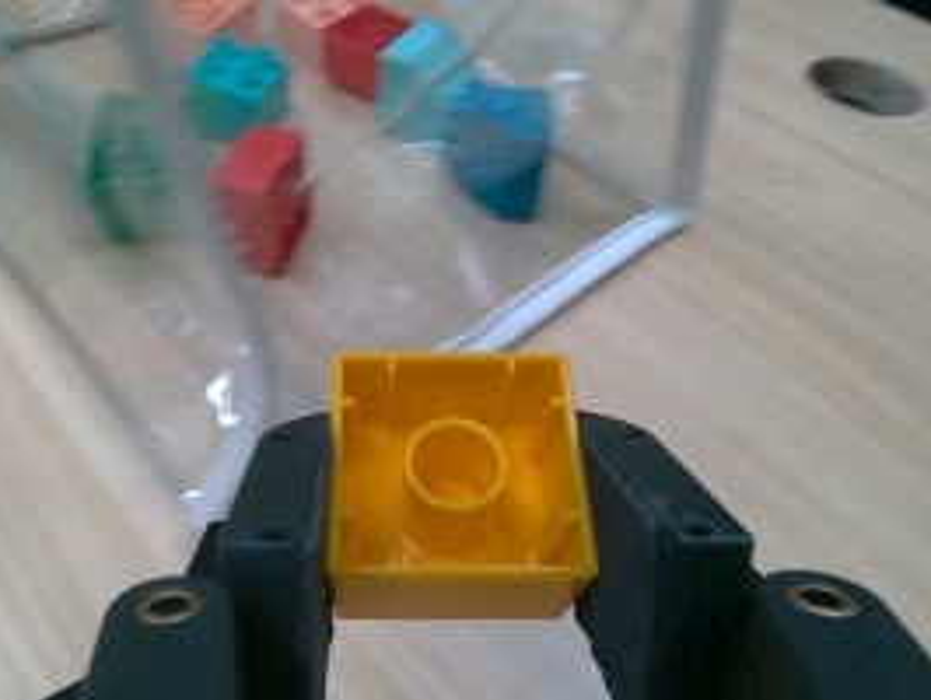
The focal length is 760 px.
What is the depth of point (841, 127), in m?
0.31
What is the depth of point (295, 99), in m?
0.30
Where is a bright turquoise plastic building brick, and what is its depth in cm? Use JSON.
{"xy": [421, 57], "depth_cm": 26.4}
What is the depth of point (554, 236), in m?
0.26
